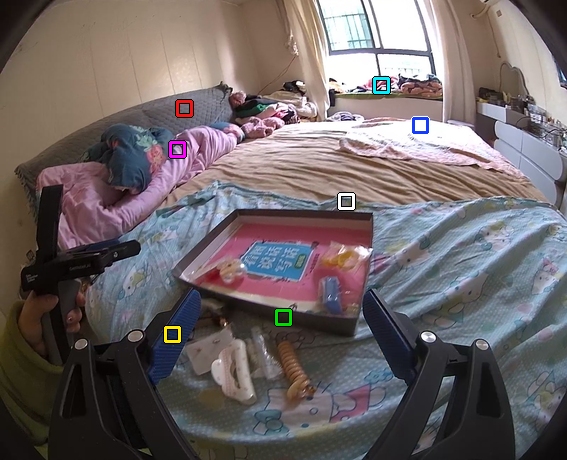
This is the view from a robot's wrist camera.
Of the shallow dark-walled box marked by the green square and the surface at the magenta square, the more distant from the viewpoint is the surface at the magenta square.
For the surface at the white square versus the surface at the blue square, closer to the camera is the surface at the white square.
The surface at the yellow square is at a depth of eight centimetres.
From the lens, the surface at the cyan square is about two hundred seventeen centimetres away.
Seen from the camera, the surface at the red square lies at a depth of one hundred fifty-five centimetres.
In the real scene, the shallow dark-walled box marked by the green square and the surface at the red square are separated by one hundred ninety-eight centimetres, point to point.
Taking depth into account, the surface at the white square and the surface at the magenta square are eighty-four centimetres apart.
